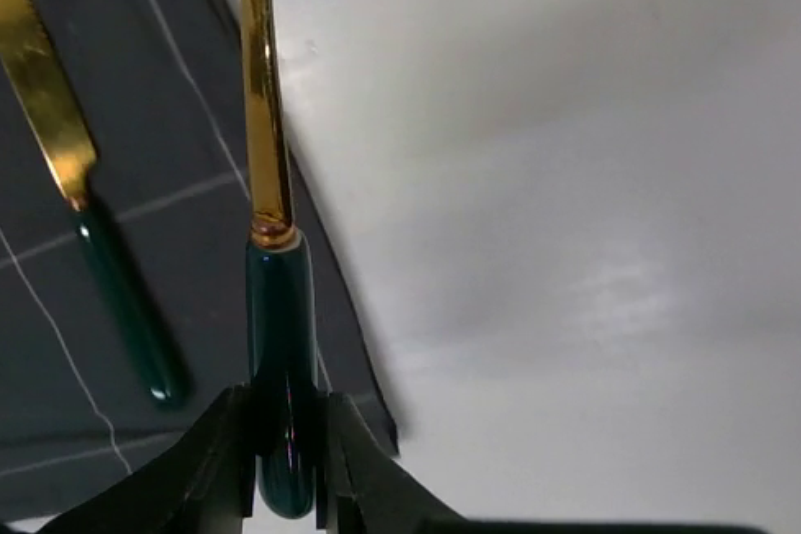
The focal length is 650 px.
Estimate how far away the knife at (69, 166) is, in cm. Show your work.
True size ~ 1.6 cm
Endpoints: (52, 174), (96, 155)
Size in the image = sqrt((96 - 52)**2 + (174 - 155)**2) = 48 px
Distance = focal length * true size / size in the image = 650 * 1.6 / 48 = 21.7 cm
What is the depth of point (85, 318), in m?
0.24
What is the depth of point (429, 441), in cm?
24.2
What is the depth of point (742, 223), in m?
0.19
